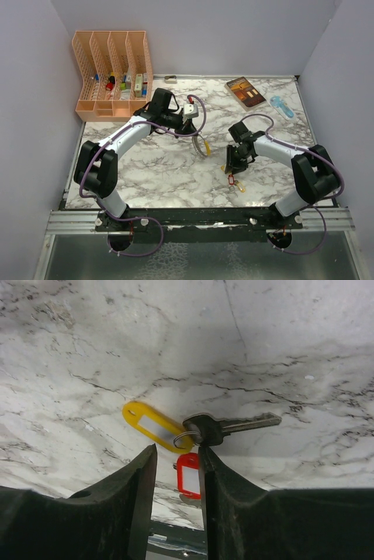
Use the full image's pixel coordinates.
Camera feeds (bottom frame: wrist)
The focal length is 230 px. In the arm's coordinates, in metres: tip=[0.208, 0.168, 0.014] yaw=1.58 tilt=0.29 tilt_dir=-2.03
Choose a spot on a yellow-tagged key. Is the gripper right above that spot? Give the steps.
Yellow-tagged key: at (153, 426)
Spot straight below the gripper: (177, 447)
Gap right in the picture ≈ -0.015 m
Gap up in the picture ≈ 0.016 m
Picture right, in the arm's axes = (cos(yaw), sin(yaw)) = (cos(1.58), sin(1.58)) = (-0.009, 1.000)
Picture up, in the arm's axes = (-sin(yaw), cos(yaw)) = (-1.000, -0.009)
Move = gap right * picture right + gap up * picture up = -0.015 * (-0.009, 1.000) + 0.016 * (-1.000, -0.009) = (-0.016, -0.015) m
Goal = tip + move = (0.208, 0.168) + (-0.016, -0.015) = (0.192, 0.153) m
Distance to move = sqrt((-0.016)^2 + (-0.015)^2) = 0.022 m
Lined up (within 0.02 m)? 0.022 >= 0.02, so no
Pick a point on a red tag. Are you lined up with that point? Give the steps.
Red tag: at (188, 479)
Spot straight below the gripper: (177, 447)
Gap right in the picture ≈ 0.008 m
Gap up in the picture ≈ -0.031 m
Picture right, in the arm's axes = (cos(yaw), sin(yaw)) = (cos(1.58), sin(1.58)) = (-0.009, 1.000)
Picture up, in the arm's axes = (-sin(yaw), cos(yaw)) = (-1.000, -0.009)
Move = gap right * picture right + gap up * picture up = 0.008 * (-0.009, 1.000) + (-0.031) * (-1.000, -0.009) = (0.031, 0.008) m
Goal = tip + move = (0.208, 0.168) + (0.031, 0.008) = (0.239, 0.176) m
Distance to move = sqrt(0.031^2 + 0.008^2) = 0.032 m
Lined up (within 0.02 m)? 0.032 >= 0.02, so no
